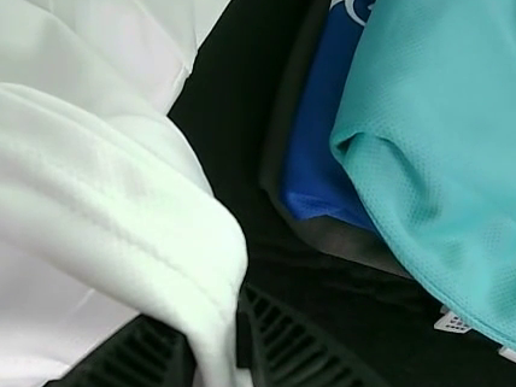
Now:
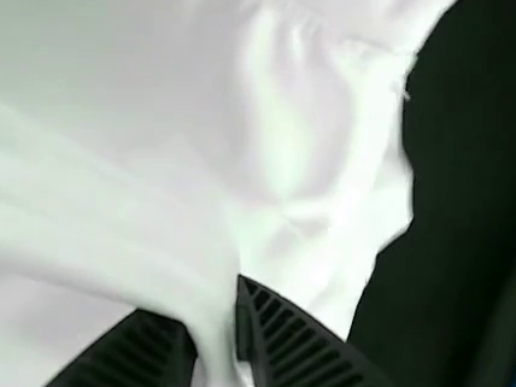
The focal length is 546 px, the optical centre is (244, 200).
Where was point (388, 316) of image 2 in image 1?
[181, 108]
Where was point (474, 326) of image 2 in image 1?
[252, 117]
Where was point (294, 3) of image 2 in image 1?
out of view
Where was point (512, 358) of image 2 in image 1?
[280, 127]
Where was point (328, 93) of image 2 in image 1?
out of view
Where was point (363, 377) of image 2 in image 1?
on the gripper
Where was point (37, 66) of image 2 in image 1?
out of view
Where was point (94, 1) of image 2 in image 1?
out of view
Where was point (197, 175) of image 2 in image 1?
out of view
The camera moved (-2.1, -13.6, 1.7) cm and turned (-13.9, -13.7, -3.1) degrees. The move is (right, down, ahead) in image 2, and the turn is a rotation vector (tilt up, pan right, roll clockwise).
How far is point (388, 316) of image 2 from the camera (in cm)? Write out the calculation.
Match in image 1: (181, 108)
Lens distortion: small
Corrected for the turn = (181, 108) rotated by (13.9, 13.7, 3.1) degrees = (322, -38)
Parallax in y = -38 - 316 = -354 px
Pixels from centre = -38 - 200 = -238 px
Depth = (focal length * move down - pixels from centre * move ahead) / parallax = (546 * (-13.6) - (-238) * 1.7) / (-354) = (-7425.6 - (-404.6)) / (-354) = -7021 / (-354) = 19.8 cm
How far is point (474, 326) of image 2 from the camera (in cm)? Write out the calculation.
Match in image 1: (252, 117)
Lens distortion: small
Corrected for the turn = (252, 117) rotated by (13.9, 13.7, 3.1) degrees = (401, -29)
Parallax in y = -29 - 326 = -355 px
Pixels from centre = -29 - 200 = -229 px
Depth = (focal length * move down - pixels from centre * move ahead) / parallax = (546 * (-13.6) - (-229) * 1.7) / (-355) = (-7425.6 - (-389.3)) / (-355) = -7036.3 / (-355) = 19.8 cm
